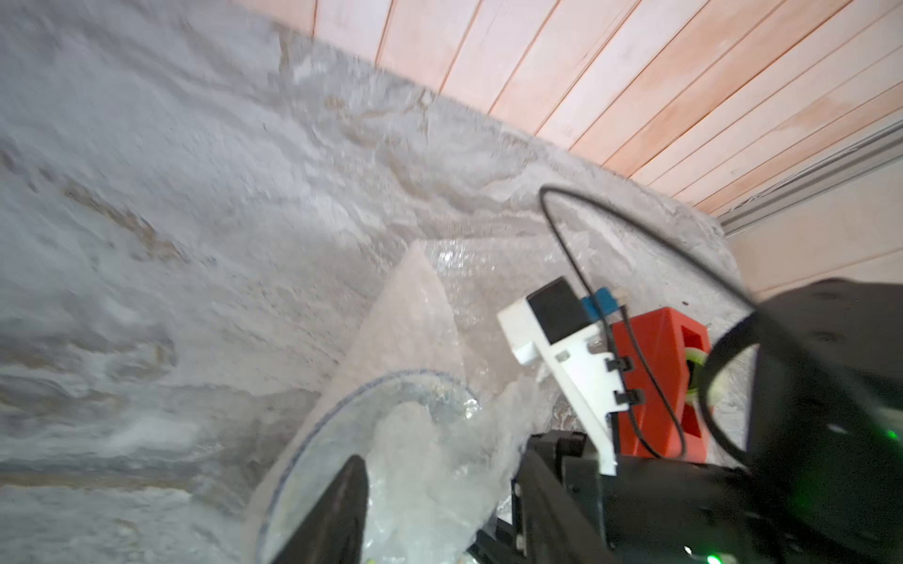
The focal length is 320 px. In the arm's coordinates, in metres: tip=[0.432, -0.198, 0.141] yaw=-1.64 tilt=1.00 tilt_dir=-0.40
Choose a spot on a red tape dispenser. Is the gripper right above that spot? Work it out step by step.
Red tape dispenser: at (654, 341)
Where the gripper would land: (353, 459)
Error right in the image ≈ 0.248 m
Error up in the image ≈ 0.087 m
Image right, in the arm's axes = (cos(yaw), sin(yaw)) = (cos(-1.64), sin(-1.64)) = (-0.069, -0.998)
Image up, in the arm's axes = (-sin(yaw), cos(yaw)) = (0.998, -0.069)
Move = error right * image right + error up * image up = 0.248 * (-0.069, -0.998) + 0.087 * (0.998, -0.069) = (0.070, -0.254) m
Goal = tip + move = (0.432, -0.198) + (0.070, -0.254) = (0.502, -0.452) m
Distance to move = sqrt(0.070^2 + (-0.254)^2) = 0.263 m
Lined up (within 0.02 m)? 0.263 >= 0.02, so no
